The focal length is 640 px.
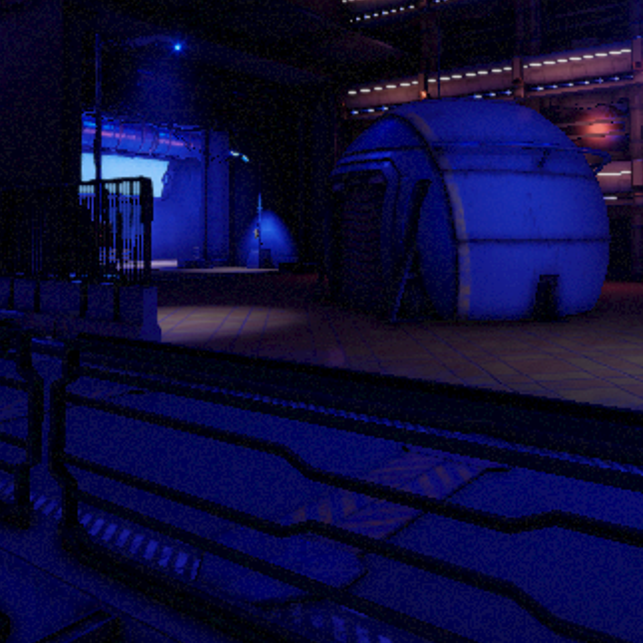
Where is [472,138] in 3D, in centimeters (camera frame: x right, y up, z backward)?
(331, 400, -1314)

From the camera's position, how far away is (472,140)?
13108mm

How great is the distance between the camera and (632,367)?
844 cm

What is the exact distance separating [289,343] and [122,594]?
7.70 meters

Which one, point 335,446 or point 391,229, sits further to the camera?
point 391,229

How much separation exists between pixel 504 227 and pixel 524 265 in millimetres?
920

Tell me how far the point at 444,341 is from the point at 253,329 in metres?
4.00

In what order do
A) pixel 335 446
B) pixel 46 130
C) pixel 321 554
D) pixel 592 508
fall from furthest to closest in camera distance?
pixel 46 130 > pixel 335 446 > pixel 592 508 > pixel 321 554

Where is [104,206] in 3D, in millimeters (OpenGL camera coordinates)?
(-3671, 2119, -11911)

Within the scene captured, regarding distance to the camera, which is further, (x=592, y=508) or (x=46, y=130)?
(x=46, y=130)

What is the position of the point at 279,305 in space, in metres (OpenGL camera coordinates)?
(-0.94, 0.52, -17.25)

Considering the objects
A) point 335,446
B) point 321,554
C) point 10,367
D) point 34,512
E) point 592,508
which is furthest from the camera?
point 10,367

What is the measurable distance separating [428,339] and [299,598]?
785cm

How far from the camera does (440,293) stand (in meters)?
13.3

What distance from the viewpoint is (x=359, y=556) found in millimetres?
4202

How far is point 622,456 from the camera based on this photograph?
5.39m

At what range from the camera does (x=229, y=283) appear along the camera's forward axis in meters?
25.0

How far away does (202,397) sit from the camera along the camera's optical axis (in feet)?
11.1

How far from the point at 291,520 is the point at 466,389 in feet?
8.97

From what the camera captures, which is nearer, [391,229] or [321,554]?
[321,554]

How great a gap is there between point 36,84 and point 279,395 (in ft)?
56.0

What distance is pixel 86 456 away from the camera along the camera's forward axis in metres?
6.46

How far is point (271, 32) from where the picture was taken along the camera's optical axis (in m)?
25.4
